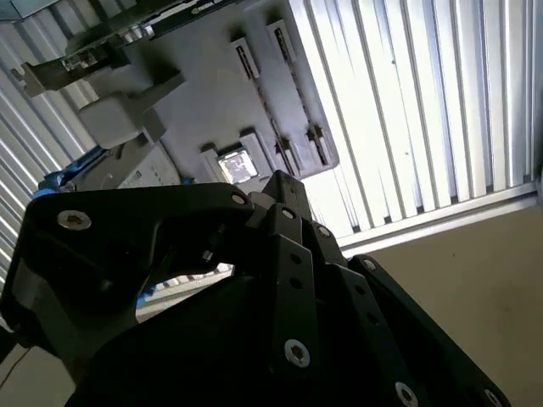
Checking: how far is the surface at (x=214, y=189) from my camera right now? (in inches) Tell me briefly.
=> In camera coordinates, the surface at (x=214, y=189) has a depth of 4.3 in.
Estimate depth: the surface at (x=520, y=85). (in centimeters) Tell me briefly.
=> In camera coordinates, the surface at (x=520, y=85) has a depth of 32.5 cm.
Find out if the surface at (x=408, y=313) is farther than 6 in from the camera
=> No
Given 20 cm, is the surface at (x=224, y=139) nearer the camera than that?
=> No
